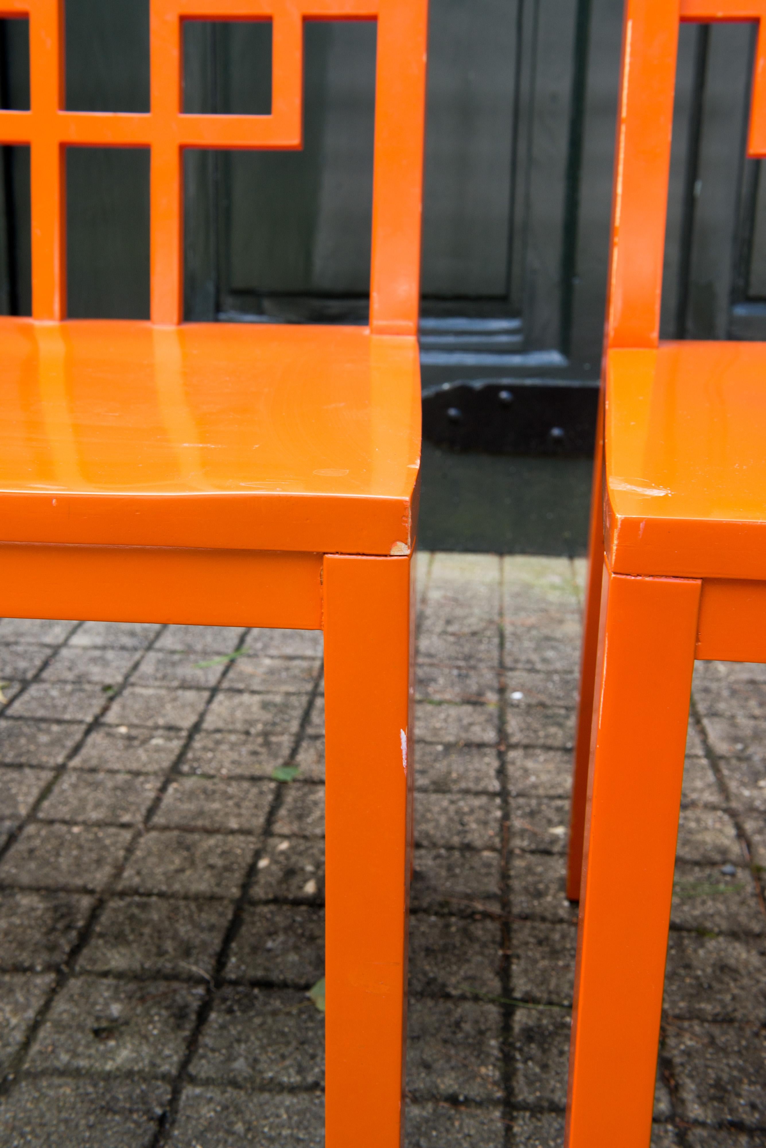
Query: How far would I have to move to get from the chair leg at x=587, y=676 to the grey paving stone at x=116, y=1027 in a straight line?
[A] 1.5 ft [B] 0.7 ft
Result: A
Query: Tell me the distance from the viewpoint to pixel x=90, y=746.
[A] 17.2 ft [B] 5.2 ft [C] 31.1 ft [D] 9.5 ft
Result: B
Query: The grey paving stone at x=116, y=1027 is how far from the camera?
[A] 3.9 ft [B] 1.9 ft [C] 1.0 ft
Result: A
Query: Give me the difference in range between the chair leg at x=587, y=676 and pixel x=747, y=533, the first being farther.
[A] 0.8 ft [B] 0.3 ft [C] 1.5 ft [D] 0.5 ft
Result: C
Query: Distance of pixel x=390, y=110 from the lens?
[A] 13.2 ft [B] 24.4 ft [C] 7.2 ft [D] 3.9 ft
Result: D
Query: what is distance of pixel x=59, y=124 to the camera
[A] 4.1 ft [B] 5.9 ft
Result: A
